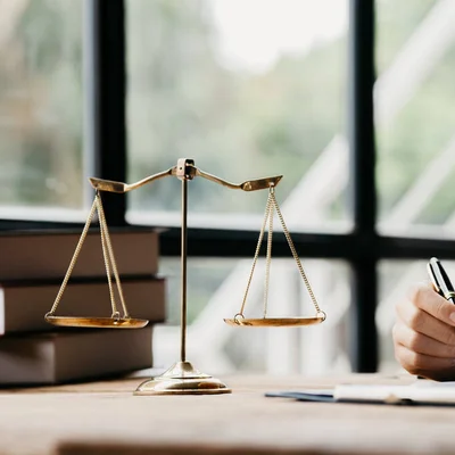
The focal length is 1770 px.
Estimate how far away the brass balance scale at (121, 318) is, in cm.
209.7
